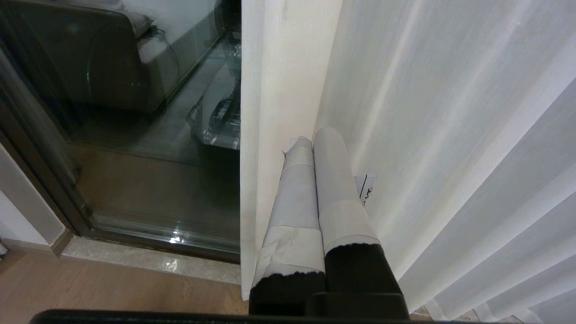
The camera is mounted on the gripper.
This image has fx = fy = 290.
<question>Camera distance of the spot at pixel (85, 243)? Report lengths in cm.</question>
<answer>~124.5 cm</answer>
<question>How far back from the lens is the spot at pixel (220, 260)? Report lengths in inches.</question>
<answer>~48.9 in</answer>
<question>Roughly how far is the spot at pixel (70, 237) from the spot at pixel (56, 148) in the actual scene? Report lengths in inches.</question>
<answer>~21.7 in</answer>
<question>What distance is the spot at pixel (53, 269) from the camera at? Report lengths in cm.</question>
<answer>~117.4 cm</answer>
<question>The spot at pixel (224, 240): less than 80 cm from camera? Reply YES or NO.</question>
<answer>NO</answer>
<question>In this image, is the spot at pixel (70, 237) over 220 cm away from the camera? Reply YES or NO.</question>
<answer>NO</answer>
